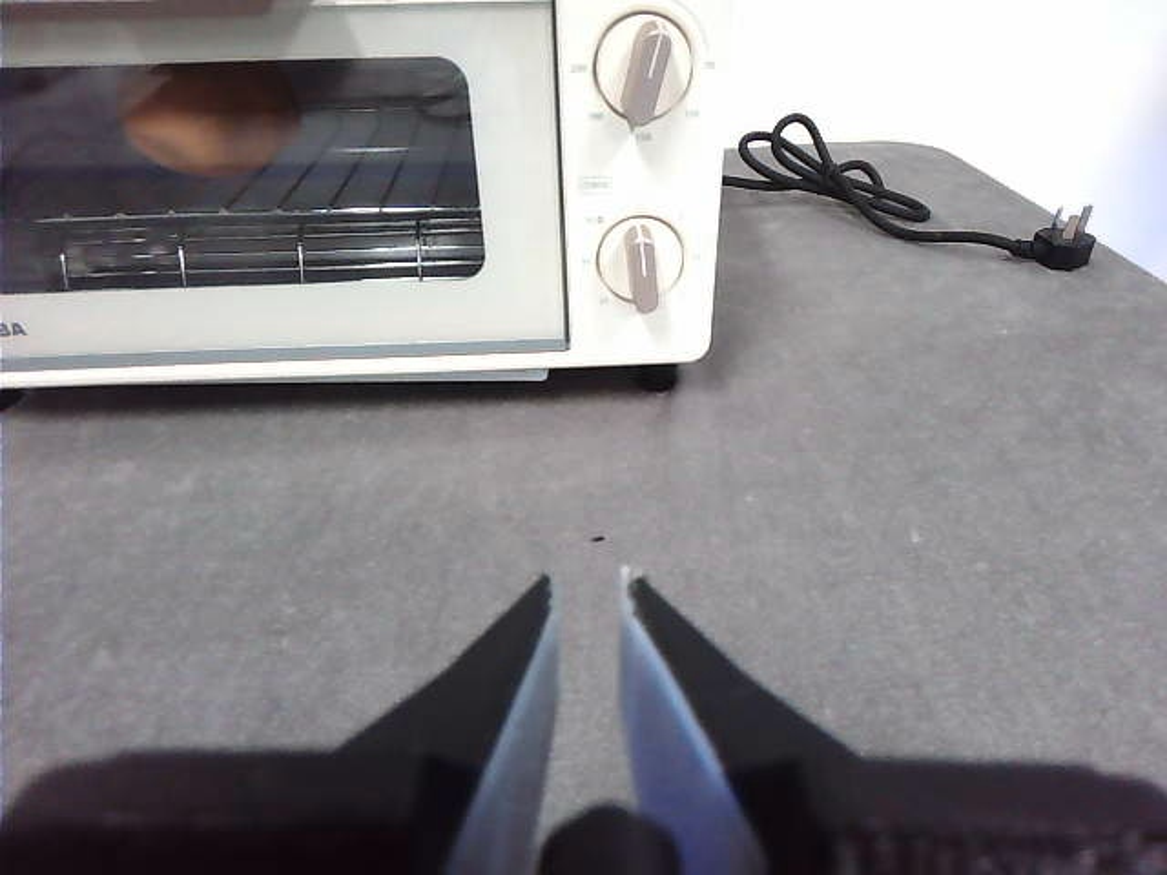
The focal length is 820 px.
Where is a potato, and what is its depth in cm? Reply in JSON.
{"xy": [212, 113], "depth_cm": 31.4}
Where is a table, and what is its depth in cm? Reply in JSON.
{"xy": [876, 474], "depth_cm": 35.5}
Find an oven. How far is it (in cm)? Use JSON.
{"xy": [520, 201], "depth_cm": 33.8}
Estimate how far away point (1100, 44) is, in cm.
77.5
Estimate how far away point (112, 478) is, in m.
0.35
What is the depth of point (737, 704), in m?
0.09
